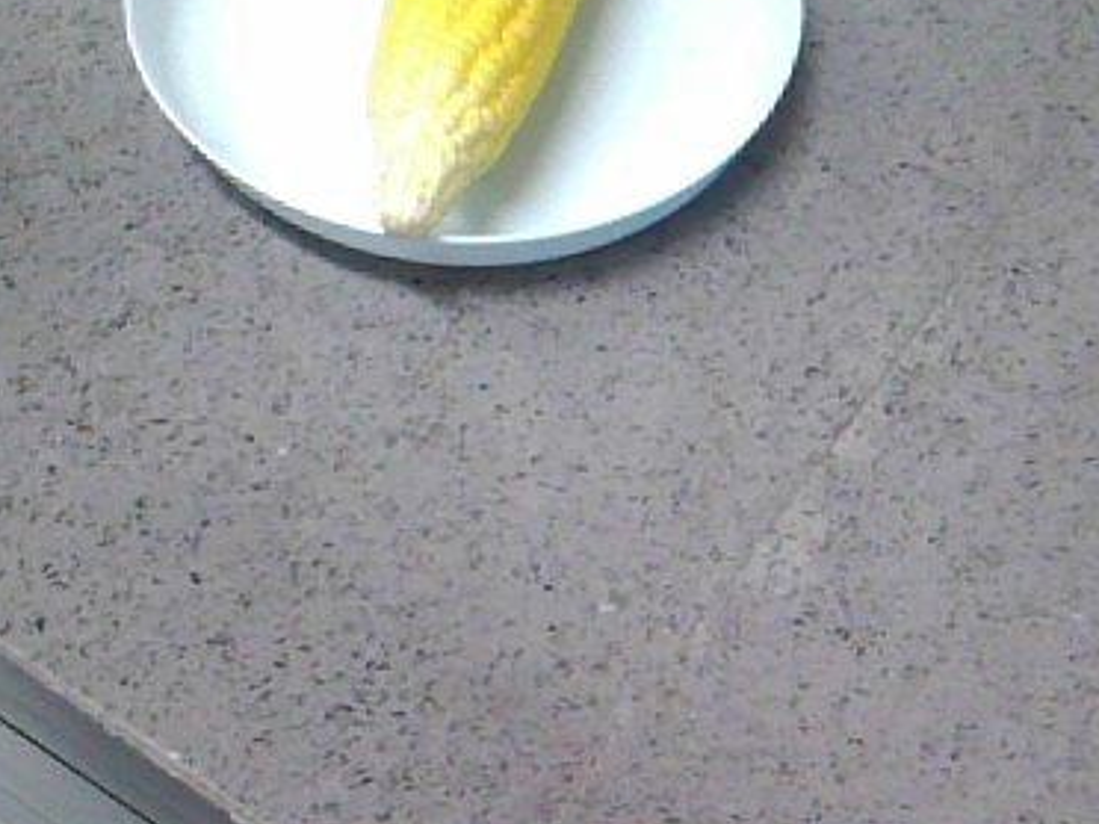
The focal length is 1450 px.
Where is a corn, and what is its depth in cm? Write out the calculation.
Location: (477, 25)
Edges: (377, 61), (531, 102)
Apparent span = √((531 - 377)² + (102 - 61)²) = 159 px
Actual span ≈ 3.9 cm
Distance from the camera = focal length · actual span / apparent span = 1450 · 3.9 / 159 = 35.6 cm
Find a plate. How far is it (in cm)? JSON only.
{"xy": [255, 42], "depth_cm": 40.9}
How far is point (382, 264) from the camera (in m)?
0.381
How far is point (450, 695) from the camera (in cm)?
32.6
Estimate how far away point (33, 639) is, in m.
0.325
